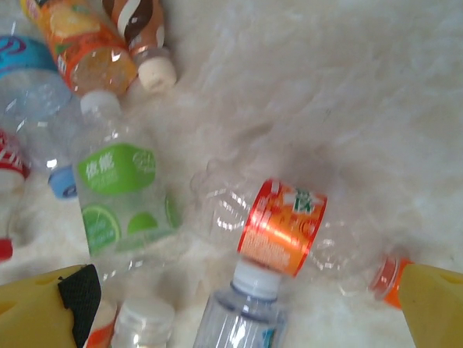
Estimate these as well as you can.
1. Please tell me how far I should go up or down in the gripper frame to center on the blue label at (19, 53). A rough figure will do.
43mm up
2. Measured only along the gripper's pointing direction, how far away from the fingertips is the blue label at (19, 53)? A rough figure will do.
roughly 228mm
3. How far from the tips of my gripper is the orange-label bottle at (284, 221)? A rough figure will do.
roughly 90mm
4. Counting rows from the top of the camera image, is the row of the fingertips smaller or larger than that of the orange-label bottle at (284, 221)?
larger
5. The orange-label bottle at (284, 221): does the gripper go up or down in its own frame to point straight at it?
down
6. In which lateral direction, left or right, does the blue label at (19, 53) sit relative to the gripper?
left
